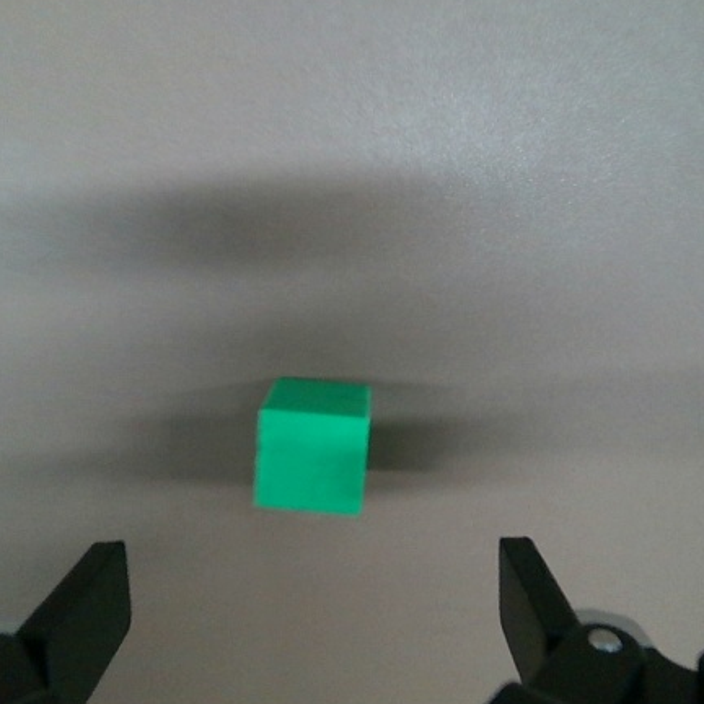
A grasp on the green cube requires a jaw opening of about 1.4 in.
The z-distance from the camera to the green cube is 8.2 in.
